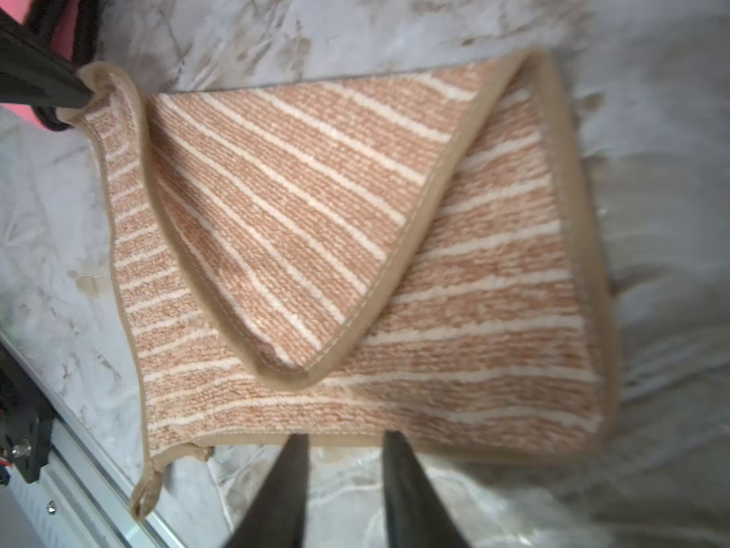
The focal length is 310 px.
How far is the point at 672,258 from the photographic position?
3.46 inches

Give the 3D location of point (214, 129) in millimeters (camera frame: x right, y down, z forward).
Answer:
(-75, -67, 147)

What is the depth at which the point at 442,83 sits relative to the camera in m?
0.107

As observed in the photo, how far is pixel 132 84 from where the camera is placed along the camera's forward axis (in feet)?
0.510

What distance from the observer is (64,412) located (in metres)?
0.230

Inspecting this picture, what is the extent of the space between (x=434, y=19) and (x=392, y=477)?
136mm

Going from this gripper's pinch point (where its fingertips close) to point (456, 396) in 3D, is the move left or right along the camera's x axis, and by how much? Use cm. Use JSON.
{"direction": "right", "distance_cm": 3.7}

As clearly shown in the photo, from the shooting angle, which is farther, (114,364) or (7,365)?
(7,365)

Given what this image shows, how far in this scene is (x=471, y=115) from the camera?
0.104 metres

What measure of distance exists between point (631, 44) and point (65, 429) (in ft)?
1.268

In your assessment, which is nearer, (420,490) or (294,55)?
(420,490)

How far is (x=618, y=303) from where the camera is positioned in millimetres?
93

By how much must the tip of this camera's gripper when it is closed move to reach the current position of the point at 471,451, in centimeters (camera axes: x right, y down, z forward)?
(4.2, 0.8, 1.5)

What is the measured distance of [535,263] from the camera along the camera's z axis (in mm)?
100

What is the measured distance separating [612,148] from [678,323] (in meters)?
0.048

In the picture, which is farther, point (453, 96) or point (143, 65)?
point (143, 65)

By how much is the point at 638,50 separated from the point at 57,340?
0.366 meters

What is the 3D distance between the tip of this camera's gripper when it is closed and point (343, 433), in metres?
0.037

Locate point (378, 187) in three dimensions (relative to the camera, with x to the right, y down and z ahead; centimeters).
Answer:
(0.5, -3.1, 11.8)

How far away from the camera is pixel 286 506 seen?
6.6 cm

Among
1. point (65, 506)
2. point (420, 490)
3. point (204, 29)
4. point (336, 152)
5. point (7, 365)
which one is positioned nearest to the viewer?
point (420, 490)

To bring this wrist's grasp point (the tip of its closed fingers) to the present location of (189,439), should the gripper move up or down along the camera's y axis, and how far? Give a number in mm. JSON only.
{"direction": "down", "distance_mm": 37}

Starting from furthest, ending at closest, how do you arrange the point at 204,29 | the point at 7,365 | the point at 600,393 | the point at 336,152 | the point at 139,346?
1. the point at 7,365
2. the point at 139,346
3. the point at 204,29
4. the point at 336,152
5. the point at 600,393

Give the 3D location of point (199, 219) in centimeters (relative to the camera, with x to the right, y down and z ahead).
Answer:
(-8.6, -2.6, 15.3)

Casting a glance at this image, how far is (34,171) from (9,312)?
13.2 centimetres

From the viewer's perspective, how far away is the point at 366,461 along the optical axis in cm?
12.7

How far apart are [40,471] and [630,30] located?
439mm
